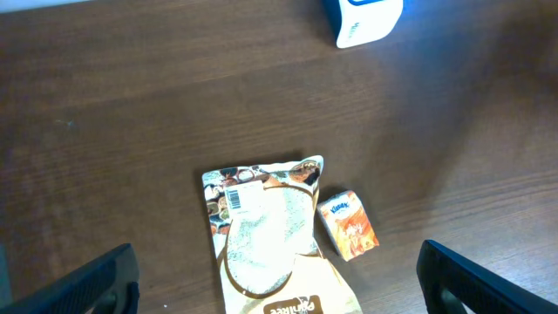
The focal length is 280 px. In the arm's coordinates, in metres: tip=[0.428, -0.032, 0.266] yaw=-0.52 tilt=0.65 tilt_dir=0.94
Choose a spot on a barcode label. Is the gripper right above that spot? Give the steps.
Barcode label: pixel (245, 194)
Going straight down, the gripper lands at: (259, 224)
Gap right in the picture ≈ -0.019 m
Gap up in the picture ≈ 0.037 m
Picture right, in the arm's axes = (cos(yaw), sin(yaw)) = (cos(-0.52), sin(-0.52)) = (0.868, -0.497)
Picture up, in the arm's axes = (-sin(yaw), cos(yaw)) = (0.497, 0.868)
Move = gap right × picture right + gap up × picture up = -0.019 × (0.868, -0.497) + 0.037 × (0.497, 0.868) = (0.002, 0.042) m
Goal = tip + move = (0.428, -0.032) + (0.002, 0.042) = (0.430, 0.010) m
Distance to move = √(0.002² + 0.042²) = 0.042 m
Lined up (within 0.02 m)? 0.042 ≥ 0.02, so no
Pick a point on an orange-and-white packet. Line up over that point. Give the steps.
Orange-and-white packet: pixel (342, 212)
Going straight down, the gripper lands at: (259, 224)
Gap right in the picture ≈ 0.102 m
Gap up in the picture ≈ 0.017 m
Picture right, in the arm's axes = (cos(yaw), sin(yaw)) = (cos(-0.52), sin(-0.52)) = (0.868, -0.497)
Picture up, in the arm's axes = (-sin(yaw), cos(yaw)) = (0.497, 0.868)
Move = gap right × picture right + gap up × picture up = 0.102 × (0.868, -0.497) + 0.017 × (0.497, 0.868) = (0.097, -0.036) m
Goal = tip + move = (0.428, -0.032) + (0.097, -0.036) = (0.525, -0.068) m
Distance to move = √(0.097² + (-0.036)²) = 0.103 m
Lined up to begin with (within 0.02 m)? 0.103 ≥ 0.02, so no
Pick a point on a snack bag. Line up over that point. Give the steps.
Snack bag: pixel (280, 278)
Going straight down, the gripper lands at: (259, 224)
Gap right in the picture ≈ 0.027 m
Gap up in the picture ≈ -0.063 m
Picture right, in the arm's axes = (cos(yaw), sin(yaw)) = (cos(-0.52), sin(-0.52)) = (0.868, -0.497)
Picture up, in the arm's axes = (-sin(yaw), cos(yaw)) = (0.497, 0.868)
Move = gap right × picture right + gap up × picture up = 0.027 × (0.868, -0.497) + (-0.063) × (0.497, 0.868) = (-0.008, -0.068) m
Goal = tip + move = (0.428, -0.032) + (-0.008, -0.068) = (0.420, -0.100) m
Distance to move = √((-0.008)² + (-0.068)²) = 0.068 m
Lined up to begin with (within 0.02 m)? 0.068 ≥ 0.02, so no
